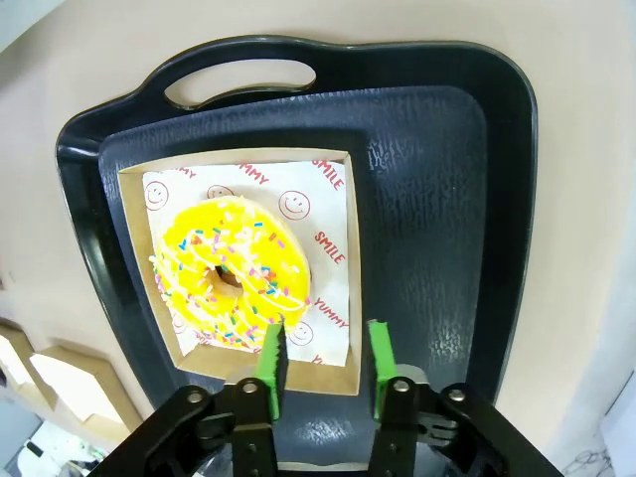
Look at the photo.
Input: How much distance separates the camera from the black tray near x=427, y=199?
Output: roughly 0.182 meters
Input: Which is closer to the camera if you compare pixel x=501, y=108 and the paper-lined box near x=138, y=246?
Output: pixel x=501, y=108
Input: Range to pixel x=583, y=134?
Output: roughly 0.149 meters
Input: Tell me whether pixel x=311, y=24 is closer to the camera than pixel x=53, y=133. True or false?
Output: true
Input: Determine the additional camera distance of pixel x=466, y=379 over the yellow-iced donut near x=231, y=262.
Output: roughly 0.045 meters
Input: Quick one: depth of pixel x=398, y=399?
Output: roughly 0.093 meters
